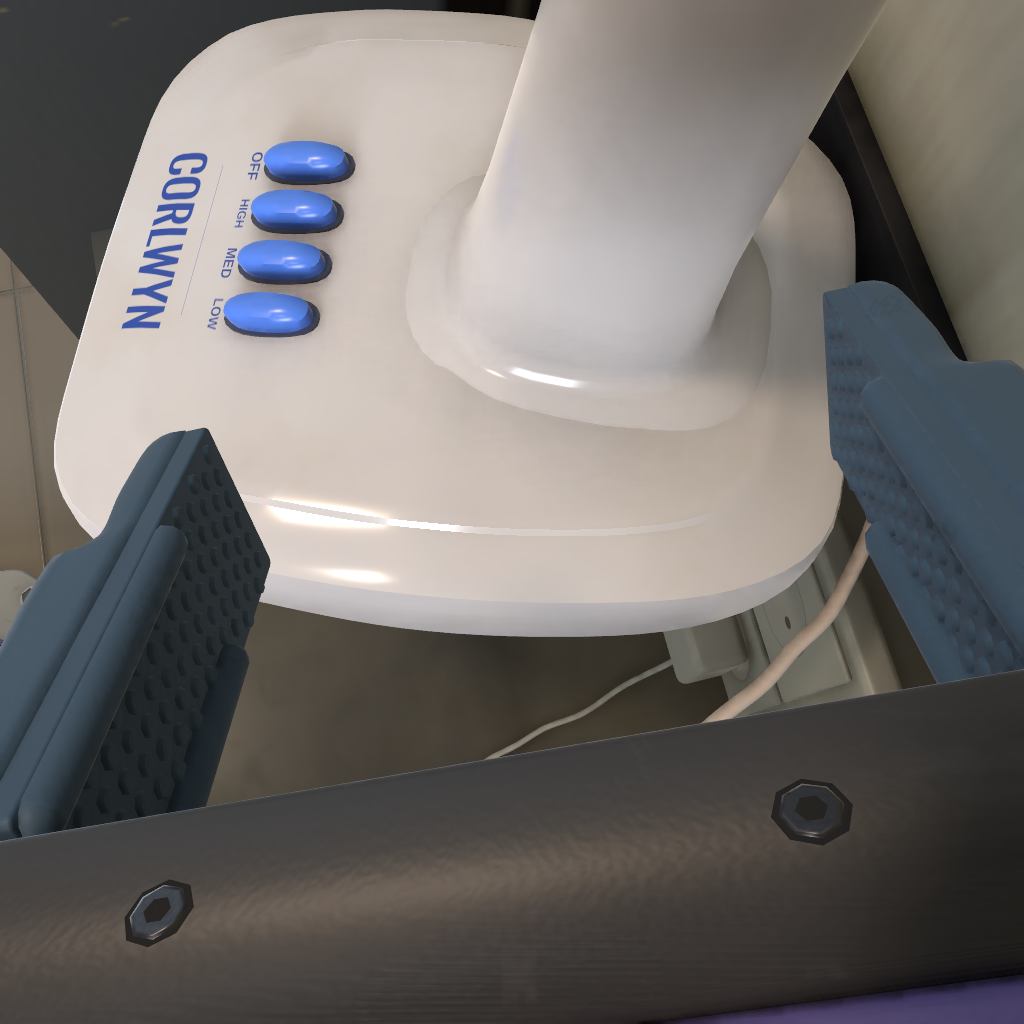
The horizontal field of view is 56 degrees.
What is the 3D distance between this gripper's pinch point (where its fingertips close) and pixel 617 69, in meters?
0.07

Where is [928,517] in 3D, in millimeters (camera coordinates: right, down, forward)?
(47, 1, 109)

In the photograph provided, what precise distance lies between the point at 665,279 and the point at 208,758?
6.09 inches

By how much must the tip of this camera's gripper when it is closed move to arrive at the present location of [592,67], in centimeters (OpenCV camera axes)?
(1.3, -6.8, 1.9)

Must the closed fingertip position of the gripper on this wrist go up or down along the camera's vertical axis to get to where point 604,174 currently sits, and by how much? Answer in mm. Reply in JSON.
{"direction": "up", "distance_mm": 57}

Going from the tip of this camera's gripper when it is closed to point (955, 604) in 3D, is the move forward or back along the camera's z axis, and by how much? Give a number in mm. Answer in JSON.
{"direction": "back", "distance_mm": 46}

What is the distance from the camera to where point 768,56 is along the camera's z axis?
159 mm

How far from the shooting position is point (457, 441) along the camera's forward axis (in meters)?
0.27

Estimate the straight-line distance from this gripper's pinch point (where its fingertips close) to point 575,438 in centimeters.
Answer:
12.5

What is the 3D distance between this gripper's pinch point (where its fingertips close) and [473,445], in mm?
122

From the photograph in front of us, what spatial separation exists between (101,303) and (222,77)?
9.0 cm

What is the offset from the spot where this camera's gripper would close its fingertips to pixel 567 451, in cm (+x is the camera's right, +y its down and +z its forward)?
(1.4, -0.5, 12.3)

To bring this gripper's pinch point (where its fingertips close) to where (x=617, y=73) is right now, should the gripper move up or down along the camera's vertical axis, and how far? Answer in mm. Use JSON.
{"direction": "up", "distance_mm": 66}

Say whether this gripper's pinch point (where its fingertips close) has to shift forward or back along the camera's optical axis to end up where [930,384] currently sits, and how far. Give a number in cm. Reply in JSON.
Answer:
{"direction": "back", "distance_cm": 4.1}

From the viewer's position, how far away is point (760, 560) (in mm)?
281

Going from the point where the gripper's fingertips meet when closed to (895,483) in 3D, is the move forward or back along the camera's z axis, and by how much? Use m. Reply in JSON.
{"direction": "back", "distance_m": 0.032}

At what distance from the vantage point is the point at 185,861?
0.222 ft

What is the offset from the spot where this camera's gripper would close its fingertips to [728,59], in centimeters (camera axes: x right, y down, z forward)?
(3.4, -6.4, 0.8)

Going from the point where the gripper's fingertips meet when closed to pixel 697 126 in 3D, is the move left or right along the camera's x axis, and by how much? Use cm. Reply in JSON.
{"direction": "right", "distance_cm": 3.2}
